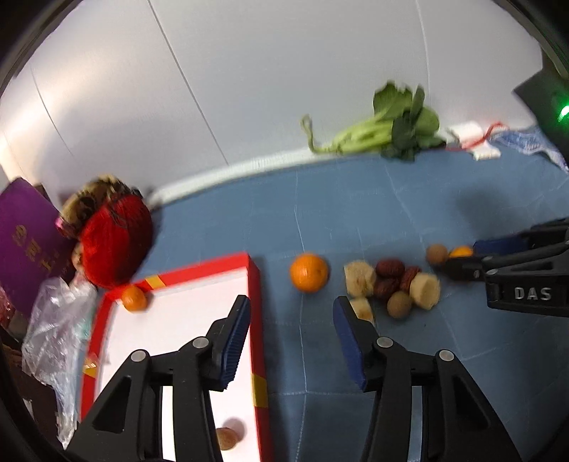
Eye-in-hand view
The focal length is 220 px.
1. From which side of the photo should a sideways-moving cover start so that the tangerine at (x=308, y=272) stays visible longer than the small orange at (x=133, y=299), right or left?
Left
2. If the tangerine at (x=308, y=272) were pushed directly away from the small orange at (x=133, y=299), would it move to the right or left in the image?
Right
